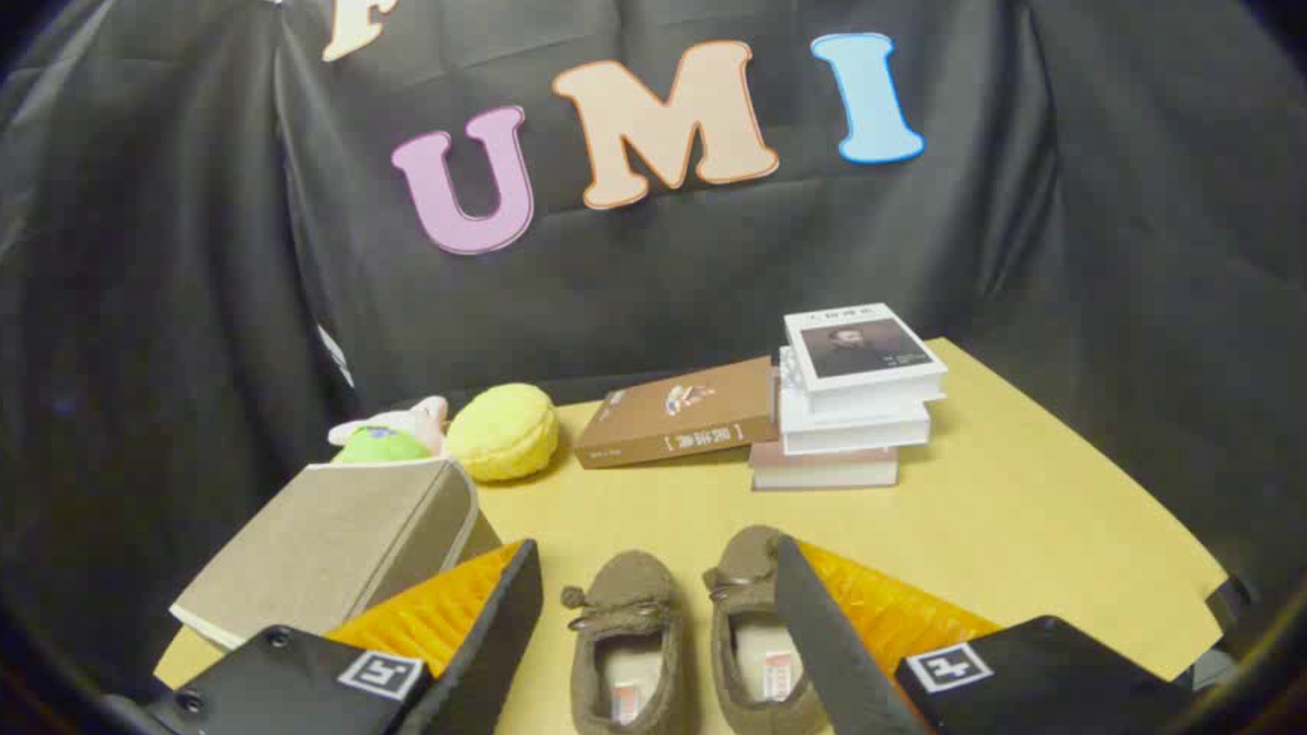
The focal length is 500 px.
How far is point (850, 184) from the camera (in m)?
0.863
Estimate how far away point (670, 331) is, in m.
1.012
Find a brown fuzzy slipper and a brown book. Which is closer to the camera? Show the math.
Brown fuzzy slipper: at (768, 699), depth ≈ 24.5 cm
Brown book: at (700, 411), depth ≈ 64.9 cm
Depths: 24.5 < 64.9
Answer: brown fuzzy slipper
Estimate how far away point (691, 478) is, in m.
0.607
